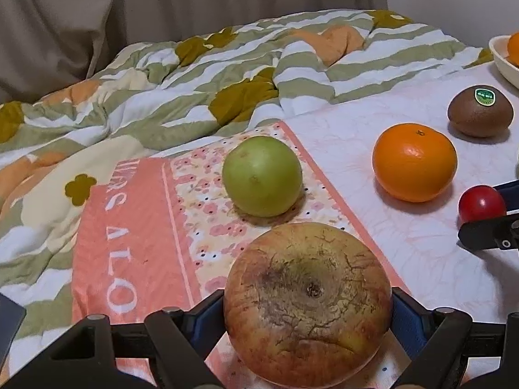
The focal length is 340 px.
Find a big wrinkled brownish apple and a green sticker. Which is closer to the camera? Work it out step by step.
Big wrinkled brownish apple: pixel (307, 295), depth ≈ 11.8 cm
Green sticker: pixel (486, 97), depth ≈ 24.8 cm
Comparison: 11.8 < 24.8
Closer: big wrinkled brownish apple
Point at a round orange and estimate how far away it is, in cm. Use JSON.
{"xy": [414, 159], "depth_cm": 20.1}
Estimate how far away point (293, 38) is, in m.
0.83
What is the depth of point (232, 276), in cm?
12.6
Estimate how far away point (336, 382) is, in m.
0.12
